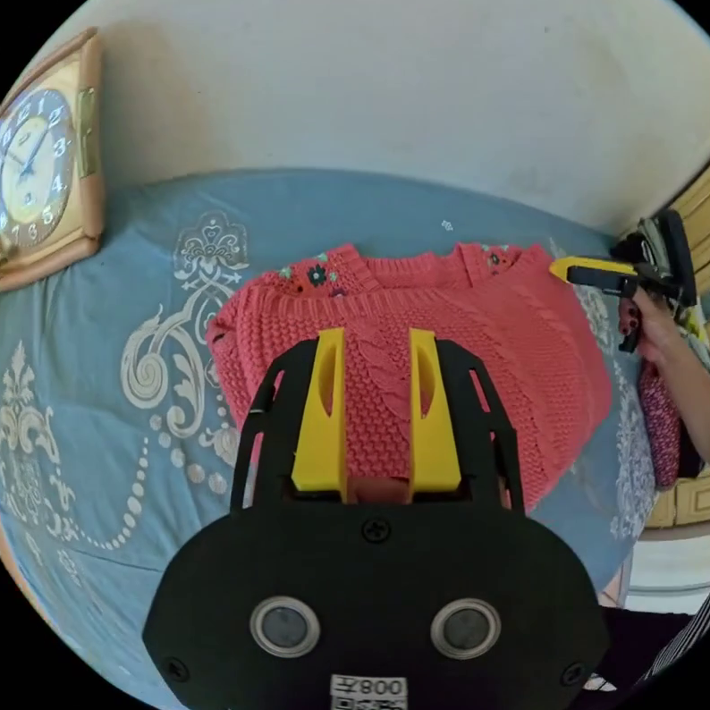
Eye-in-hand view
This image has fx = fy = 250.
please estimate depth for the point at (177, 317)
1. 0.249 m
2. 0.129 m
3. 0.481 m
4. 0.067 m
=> 1
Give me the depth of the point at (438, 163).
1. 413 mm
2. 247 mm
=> 1
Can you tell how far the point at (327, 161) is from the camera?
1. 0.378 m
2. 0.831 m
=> 1
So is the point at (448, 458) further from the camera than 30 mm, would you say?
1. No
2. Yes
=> 2
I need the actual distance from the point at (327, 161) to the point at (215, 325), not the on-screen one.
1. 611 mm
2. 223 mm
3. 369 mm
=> 3
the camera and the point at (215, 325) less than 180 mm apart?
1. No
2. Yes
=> 1
